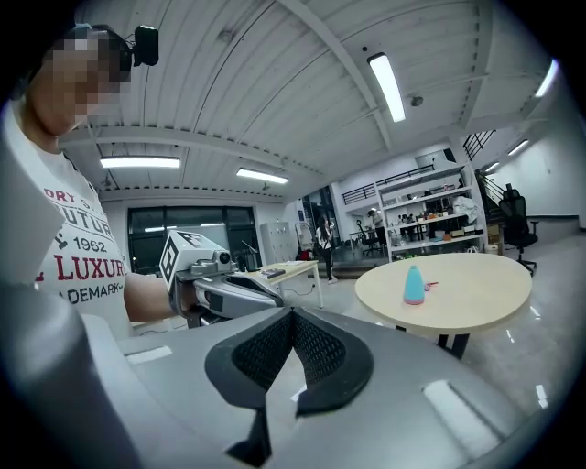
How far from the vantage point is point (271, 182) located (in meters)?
3.727

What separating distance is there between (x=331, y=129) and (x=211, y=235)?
3.840 meters

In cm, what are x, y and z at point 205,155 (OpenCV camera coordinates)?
(-154.4, -144.6, 198.2)

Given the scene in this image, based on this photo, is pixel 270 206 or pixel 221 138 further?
pixel 270 206

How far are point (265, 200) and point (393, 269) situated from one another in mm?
4297

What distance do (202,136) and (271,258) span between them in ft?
10.925

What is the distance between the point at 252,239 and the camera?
443.9cm

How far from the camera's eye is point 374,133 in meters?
2.124

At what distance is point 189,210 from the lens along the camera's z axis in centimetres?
320.1

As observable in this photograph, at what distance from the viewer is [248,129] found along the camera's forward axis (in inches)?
68.42

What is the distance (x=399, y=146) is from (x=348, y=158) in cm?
127.5

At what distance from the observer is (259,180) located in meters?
3.484

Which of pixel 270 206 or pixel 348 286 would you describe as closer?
pixel 348 286

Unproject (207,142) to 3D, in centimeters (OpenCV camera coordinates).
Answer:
(-125.6, -138.8, 159.3)

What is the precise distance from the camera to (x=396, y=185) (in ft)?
7.561

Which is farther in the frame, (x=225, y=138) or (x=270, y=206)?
(x=270, y=206)

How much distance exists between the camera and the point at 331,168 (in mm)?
3465

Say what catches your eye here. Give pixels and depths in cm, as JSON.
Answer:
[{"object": "bottle", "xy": [415, 286], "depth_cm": 41.3}]
